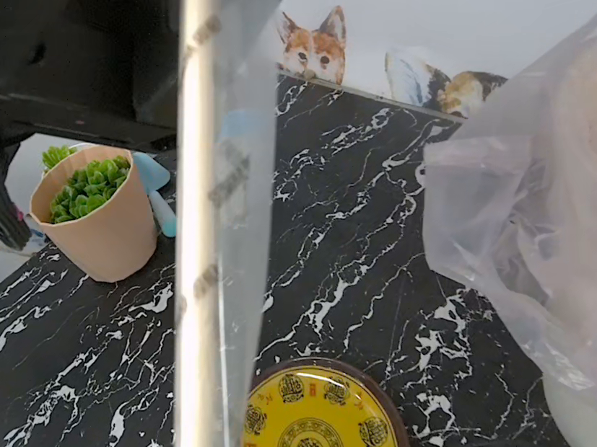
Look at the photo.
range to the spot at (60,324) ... 56.5cm
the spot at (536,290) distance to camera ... 29.4cm
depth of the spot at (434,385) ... 44.9cm
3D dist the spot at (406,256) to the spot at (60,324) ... 41.3cm
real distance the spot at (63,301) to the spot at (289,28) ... 54.0cm
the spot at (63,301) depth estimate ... 59.0cm
